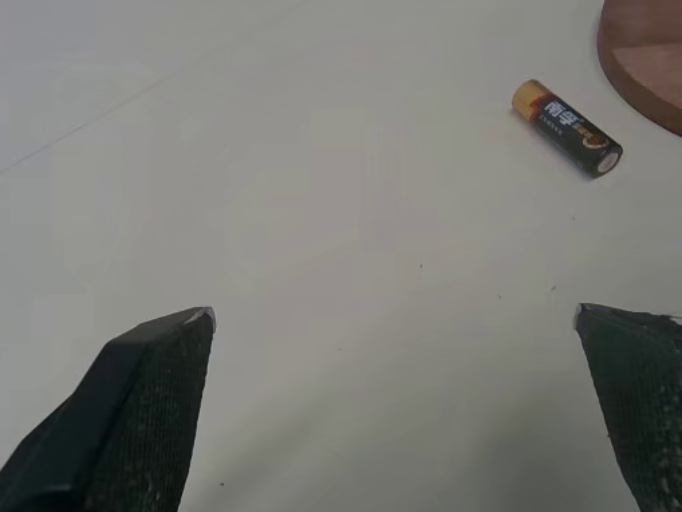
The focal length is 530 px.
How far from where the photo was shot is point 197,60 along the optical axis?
280mm

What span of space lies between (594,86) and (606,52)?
14mm

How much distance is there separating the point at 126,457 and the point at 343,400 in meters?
0.089

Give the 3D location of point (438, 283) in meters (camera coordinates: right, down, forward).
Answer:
(0.032, 0.009, 0.171)

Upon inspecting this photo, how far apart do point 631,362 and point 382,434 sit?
0.072 m

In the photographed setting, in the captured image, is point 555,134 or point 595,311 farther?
point 555,134

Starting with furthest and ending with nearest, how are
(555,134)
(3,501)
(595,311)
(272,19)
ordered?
(272,19)
(555,134)
(595,311)
(3,501)

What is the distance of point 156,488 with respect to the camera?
72 mm

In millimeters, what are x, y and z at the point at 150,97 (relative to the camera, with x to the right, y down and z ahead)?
(-95, -79, 267)

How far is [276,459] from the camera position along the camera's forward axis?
5.30 inches

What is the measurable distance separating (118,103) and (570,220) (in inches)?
8.66

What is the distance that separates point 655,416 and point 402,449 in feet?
0.231

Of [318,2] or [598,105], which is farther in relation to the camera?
[318,2]

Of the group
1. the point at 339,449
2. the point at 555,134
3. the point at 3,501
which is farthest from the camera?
the point at 555,134

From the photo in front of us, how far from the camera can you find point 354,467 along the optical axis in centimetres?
13.1

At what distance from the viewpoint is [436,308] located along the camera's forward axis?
0.163m

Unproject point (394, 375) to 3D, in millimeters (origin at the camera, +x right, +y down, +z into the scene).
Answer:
(15, 34, 149)

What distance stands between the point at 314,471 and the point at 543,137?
0.151m

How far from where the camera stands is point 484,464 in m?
0.120

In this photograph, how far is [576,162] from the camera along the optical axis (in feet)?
0.636

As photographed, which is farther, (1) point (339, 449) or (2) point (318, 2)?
(2) point (318, 2)

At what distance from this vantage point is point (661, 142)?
7.57 inches

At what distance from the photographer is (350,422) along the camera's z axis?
0.463 ft
